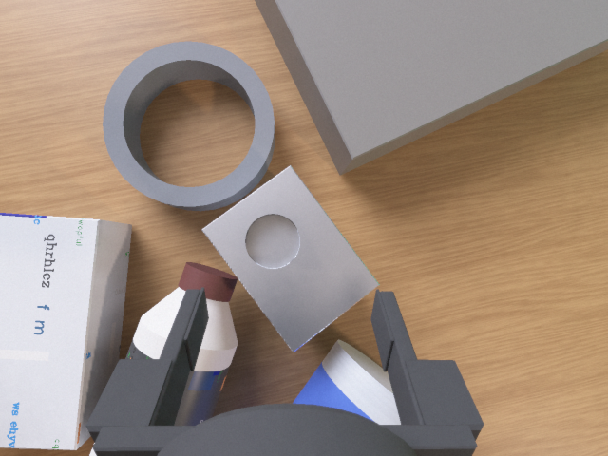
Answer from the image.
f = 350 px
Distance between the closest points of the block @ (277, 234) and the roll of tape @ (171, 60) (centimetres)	1.2
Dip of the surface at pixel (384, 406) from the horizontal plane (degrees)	14
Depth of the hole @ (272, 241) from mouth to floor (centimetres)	0.5
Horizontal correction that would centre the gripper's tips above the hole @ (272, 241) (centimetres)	2.7
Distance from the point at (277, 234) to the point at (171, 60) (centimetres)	12.6
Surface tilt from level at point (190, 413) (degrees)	39
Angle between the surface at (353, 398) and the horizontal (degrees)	37
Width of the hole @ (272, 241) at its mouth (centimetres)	2.6
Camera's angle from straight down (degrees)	5
